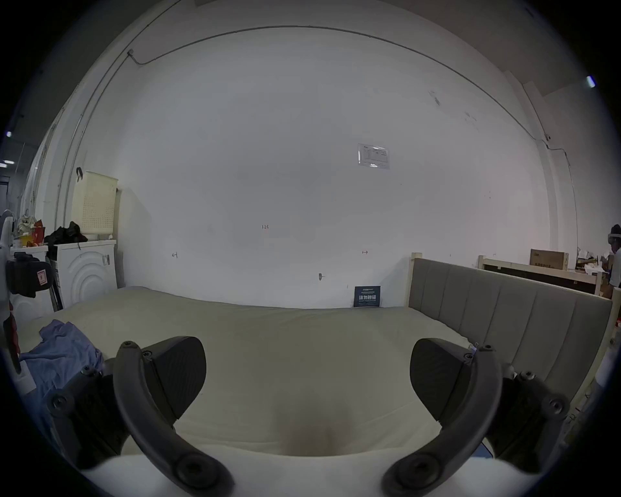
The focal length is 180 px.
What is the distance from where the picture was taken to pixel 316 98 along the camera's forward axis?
3.316ft

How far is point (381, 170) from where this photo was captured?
108.1cm

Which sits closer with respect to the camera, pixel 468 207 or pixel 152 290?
pixel 152 290

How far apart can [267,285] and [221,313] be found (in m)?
0.322

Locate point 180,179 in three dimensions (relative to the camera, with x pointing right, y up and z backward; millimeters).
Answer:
(-877, 469, -981)

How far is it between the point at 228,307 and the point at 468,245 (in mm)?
1846

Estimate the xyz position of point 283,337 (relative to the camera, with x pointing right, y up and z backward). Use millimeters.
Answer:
(-109, -356, -676)

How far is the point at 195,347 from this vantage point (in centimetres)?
7.0

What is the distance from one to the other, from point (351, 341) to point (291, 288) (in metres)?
0.519

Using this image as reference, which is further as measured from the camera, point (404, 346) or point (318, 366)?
point (404, 346)

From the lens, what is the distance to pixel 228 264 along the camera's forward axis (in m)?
1.042

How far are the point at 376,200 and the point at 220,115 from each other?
1235mm

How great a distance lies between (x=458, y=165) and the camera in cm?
112.1

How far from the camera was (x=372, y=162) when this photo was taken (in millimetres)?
1073

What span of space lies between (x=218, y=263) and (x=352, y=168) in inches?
40.24

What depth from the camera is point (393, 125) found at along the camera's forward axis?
106.4 cm

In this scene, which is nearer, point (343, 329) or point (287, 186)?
point (343, 329)

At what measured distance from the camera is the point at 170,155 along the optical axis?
95.8 cm

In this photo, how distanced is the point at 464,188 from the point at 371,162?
901 mm

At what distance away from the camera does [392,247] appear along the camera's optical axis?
111.3 centimetres

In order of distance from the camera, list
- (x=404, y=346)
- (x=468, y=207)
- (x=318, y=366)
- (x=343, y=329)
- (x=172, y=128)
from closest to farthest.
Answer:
1. (x=318, y=366)
2. (x=404, y=346)
3. (x=343, y=329)
4. (x=172, y=128)
5. (x=468, y=207)

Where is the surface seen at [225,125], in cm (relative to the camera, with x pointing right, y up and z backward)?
(-57.6, 84.2, -97.8)

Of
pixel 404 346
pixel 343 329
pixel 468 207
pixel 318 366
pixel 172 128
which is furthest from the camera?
pixel 468 207
